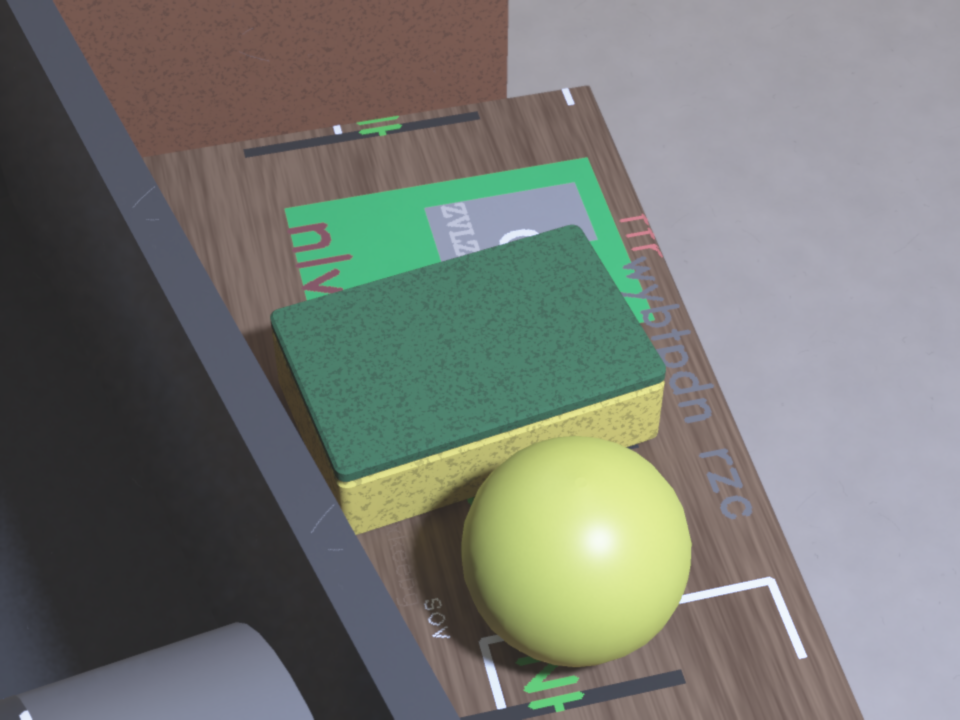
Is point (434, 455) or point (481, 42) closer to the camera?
point (434, 455)

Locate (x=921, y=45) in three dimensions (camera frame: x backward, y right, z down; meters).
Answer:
(-1.993, 0.509, -0.363)

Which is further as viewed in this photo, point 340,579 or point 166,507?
point 166,507

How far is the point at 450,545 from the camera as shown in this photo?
1.788 ft

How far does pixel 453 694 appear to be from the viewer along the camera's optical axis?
20.11 inches

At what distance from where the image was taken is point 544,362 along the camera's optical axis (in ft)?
1.795

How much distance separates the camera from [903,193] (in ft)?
6.022

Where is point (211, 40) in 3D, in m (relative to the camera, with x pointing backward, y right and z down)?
(-0.833, -0.129, -0.154)

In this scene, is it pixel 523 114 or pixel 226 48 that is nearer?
pixel 523 114

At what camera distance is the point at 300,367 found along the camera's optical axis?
546 millimetres

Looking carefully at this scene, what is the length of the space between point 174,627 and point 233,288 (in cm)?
14.2

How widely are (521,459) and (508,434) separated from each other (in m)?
0.045

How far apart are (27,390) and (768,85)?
148.2 cm

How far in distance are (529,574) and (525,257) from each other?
13.9cm

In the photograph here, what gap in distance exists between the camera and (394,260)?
62.5 cm

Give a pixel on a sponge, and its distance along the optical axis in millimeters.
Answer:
(463, 372), 545 millimeters

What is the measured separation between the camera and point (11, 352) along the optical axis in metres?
0.592

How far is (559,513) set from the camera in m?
0.474
